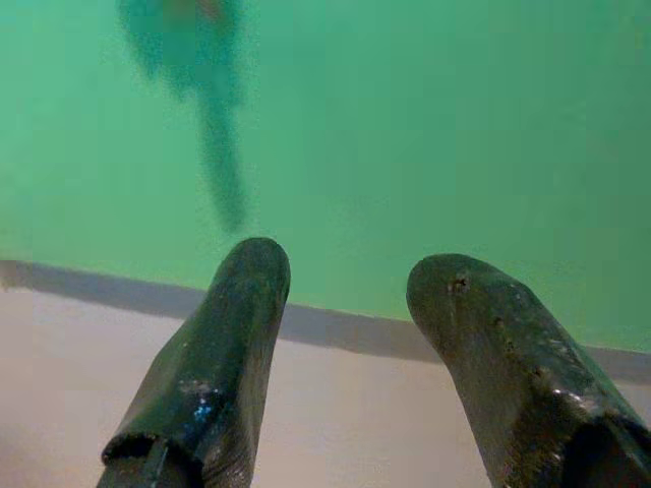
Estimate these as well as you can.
I need to know which of the point at column 477, row 415 and the point at column 198, row 80 is farther from the camera.
A) the point at column 477, row 415 B) the point at column 198, row 80
=> B
Let me know the depth of the point at column 558, row 266.
A) 0.128 metres B) 0.219 metres
=> B
I'd like the distance from the camera to the point at column 214, row 110.
A) 0.414 metres B) 0.103 metres C) 0.207 metres
=> C
Along the viewing direction, how far away is the point at column 208, row 72?
A) 0.599 metres B) 0.112 metres C) 0.343 metres D) 0.196 metres
=> D
